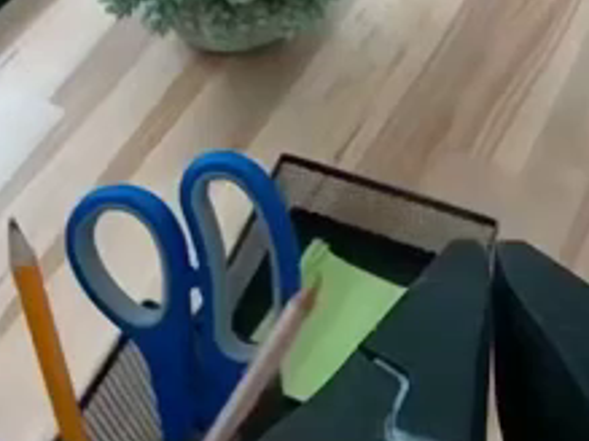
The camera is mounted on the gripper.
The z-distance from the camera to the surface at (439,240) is 40.1 centimeters.
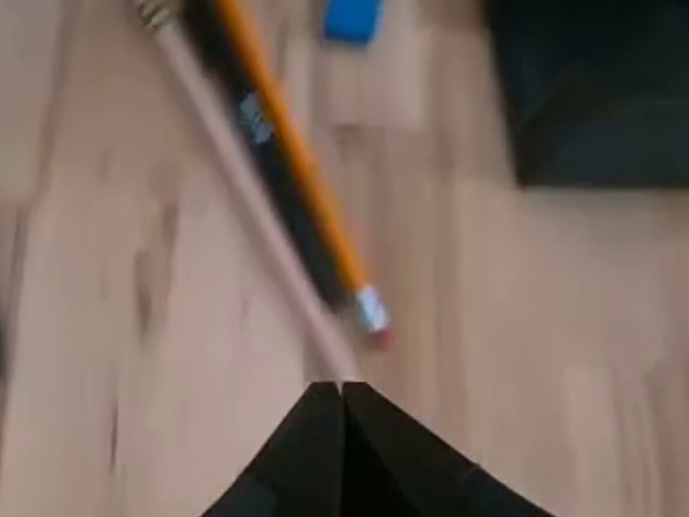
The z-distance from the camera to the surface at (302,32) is 27.1 centimeters.
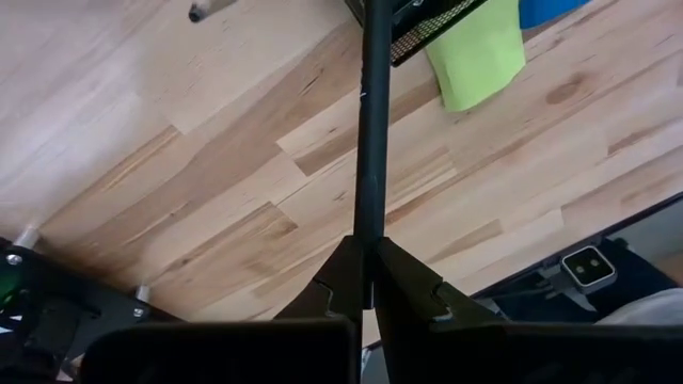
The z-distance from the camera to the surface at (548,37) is 25.4 centimeters.
